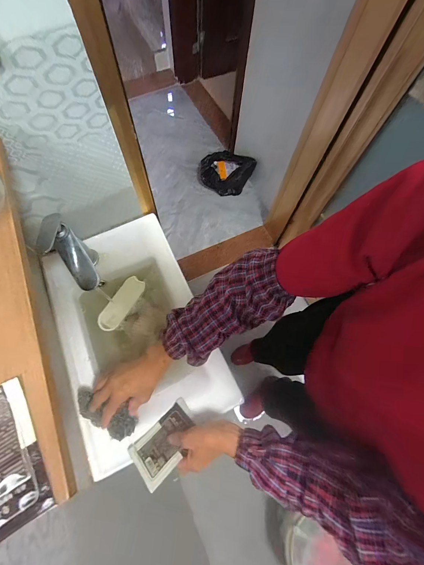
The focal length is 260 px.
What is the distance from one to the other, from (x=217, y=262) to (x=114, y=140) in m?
1.059

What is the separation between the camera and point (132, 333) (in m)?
0.607

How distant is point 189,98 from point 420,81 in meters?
1.665

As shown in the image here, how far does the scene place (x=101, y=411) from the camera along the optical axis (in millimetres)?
474

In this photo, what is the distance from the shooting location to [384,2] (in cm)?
58.7

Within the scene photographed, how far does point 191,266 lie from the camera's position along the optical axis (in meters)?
1.458

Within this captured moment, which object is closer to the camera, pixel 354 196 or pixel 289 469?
pixel 289 469

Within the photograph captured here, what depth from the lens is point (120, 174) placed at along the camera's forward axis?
0.522 m

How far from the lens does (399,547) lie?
285 mm

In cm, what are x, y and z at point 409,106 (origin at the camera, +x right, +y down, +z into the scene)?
(44.0, -40.2, 60.3)

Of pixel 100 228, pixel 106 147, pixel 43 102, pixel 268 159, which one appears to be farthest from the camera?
pixel 268 159

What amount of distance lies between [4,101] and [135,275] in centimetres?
41.4

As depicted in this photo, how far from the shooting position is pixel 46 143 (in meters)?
0.393

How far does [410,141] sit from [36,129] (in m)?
0.846

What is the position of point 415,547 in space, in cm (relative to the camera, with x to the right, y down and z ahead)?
(18.3, 23.9, 28.1)

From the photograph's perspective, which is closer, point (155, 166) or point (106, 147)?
point (106, 147)

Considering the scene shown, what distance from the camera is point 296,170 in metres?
1.050

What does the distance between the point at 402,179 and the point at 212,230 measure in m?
1.310

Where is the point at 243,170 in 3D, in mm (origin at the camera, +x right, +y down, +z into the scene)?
(166, -634, 1437)

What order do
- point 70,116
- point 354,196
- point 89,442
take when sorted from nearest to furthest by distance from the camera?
point 70,116
point 89,442
point 354,196

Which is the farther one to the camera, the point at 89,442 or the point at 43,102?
the point at 89,442

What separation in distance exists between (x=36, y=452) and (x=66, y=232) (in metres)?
0.392

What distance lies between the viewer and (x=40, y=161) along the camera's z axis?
414mm
